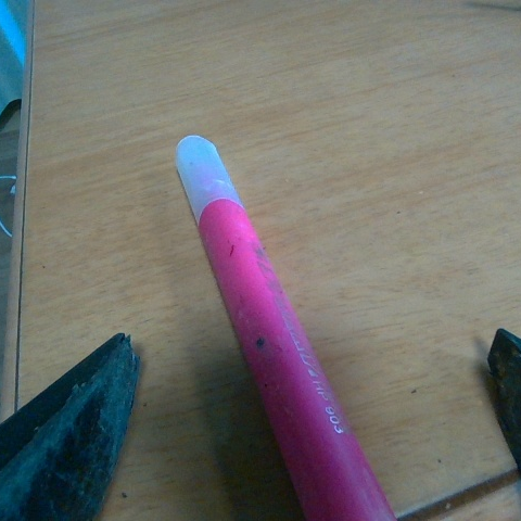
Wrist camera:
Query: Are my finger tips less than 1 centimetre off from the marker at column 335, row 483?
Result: no
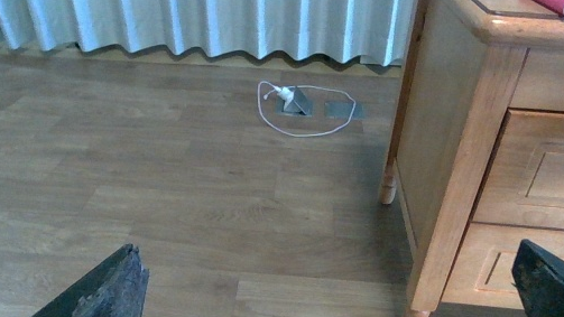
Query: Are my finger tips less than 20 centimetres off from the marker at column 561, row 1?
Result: no
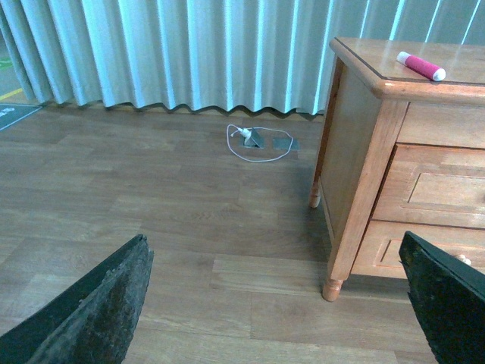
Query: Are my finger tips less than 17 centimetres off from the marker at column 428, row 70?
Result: no
